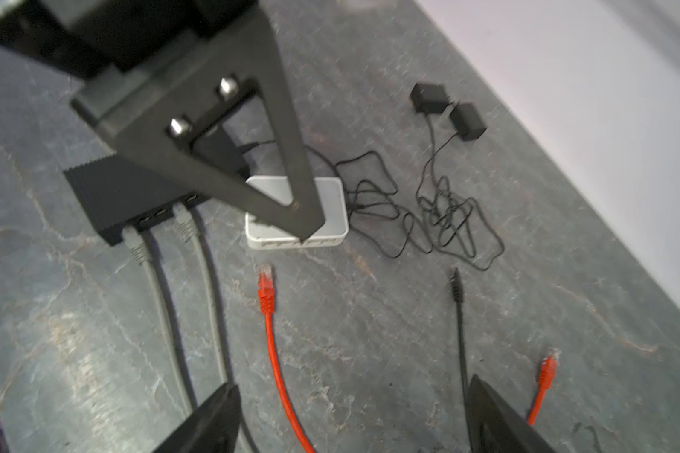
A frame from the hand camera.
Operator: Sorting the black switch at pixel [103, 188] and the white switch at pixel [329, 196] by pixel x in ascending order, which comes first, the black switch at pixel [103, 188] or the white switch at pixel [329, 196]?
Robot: the black switch
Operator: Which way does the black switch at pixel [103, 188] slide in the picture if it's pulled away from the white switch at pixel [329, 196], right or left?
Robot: left
